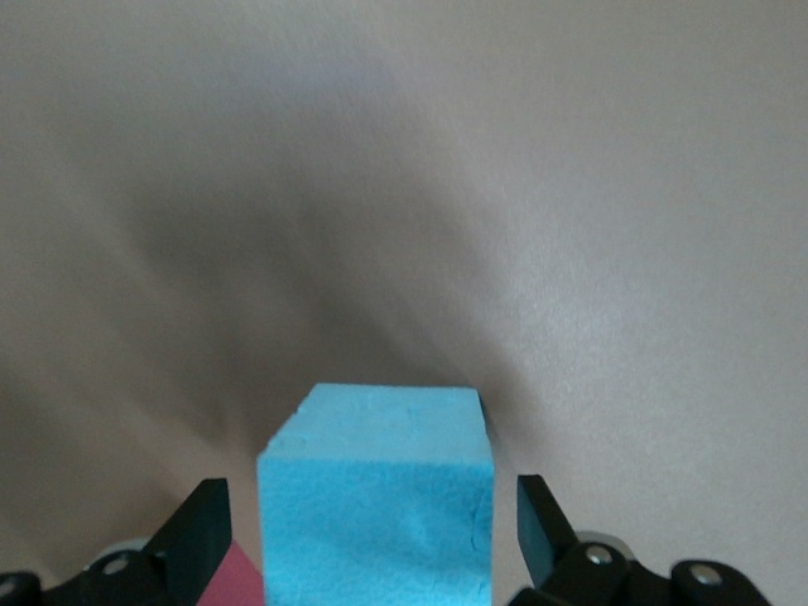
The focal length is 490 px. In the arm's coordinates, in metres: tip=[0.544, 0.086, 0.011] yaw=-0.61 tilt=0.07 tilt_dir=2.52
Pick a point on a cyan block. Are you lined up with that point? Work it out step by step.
Cyan block: at (376, 474)
Spot straight below the gripper: (374, 482)
Gap right in the picture ≈ 0.007 m
Gap up in the picture ≈ 0.026 m
Picture right, in the arm's axes = (cos(yaw), sin(yaw)) = (cos(-0.61), sin(-0.61)) = (0.820, -0.573)
Picture up, in the arm's axes = (-sin(yaw), cos(yaw)) = (0.573, 0.820)
Move = gap right × picture right + gap up × picture up = 0.007 × (0.820, -0.573) + 0.026 × (0.573, 0.820) = (0.021, 0.017) m
Goal = tip + move = (0.544, 0.086) + (0.021, 0.017) = (0.565, 0.103) m
Length of the move = √(0.021² + 0.017²) = 0.027 m
Lined up (within 0.02 m)? 0.027 ≥ 0.02, so no
